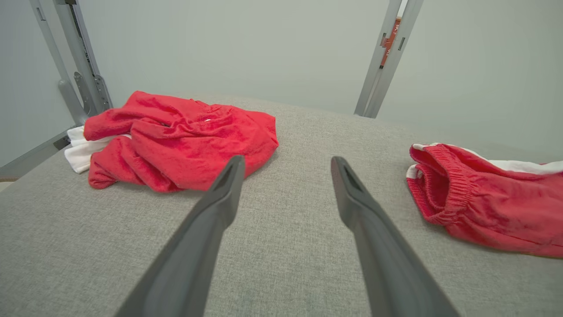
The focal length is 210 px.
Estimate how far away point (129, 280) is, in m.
0.161
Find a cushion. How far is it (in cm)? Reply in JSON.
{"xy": [282, 246], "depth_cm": 19.1}
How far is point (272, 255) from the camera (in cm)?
18.5
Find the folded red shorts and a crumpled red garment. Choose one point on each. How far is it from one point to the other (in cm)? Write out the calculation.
Folded red shorts: pixel (475, 211), depth: about 19.4 cm
Crumpled red garment: pixel (184, 141), depth: about 22.1 cm
Gap across the image: about 28.9 cm
Depth gap = 22.1 - 19.4 = 2.7 cm
Distance = sqrt(gap across the image^2 + depth gap^2) = sqrt(28.9^2 + 2.7^2) = 29.0 cm
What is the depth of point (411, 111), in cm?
71.0
